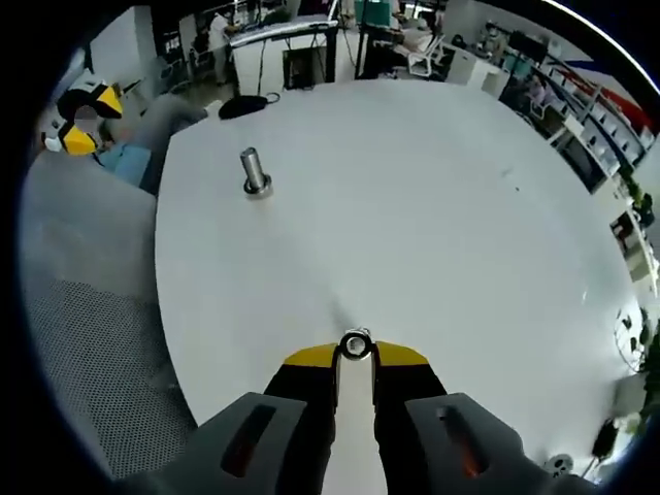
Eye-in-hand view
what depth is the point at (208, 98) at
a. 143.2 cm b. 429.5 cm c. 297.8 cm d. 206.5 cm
d. 206.5 cm

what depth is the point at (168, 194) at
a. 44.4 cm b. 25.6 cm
b. 25.6 cm

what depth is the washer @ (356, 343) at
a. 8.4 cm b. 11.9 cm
b. 11.9 cm

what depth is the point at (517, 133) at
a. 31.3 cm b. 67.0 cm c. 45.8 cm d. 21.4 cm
c. 45.8 cm

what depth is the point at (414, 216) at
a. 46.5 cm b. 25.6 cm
b. 25.6 cm

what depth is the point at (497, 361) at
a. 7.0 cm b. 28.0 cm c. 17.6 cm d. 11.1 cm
c. 17.6 cm

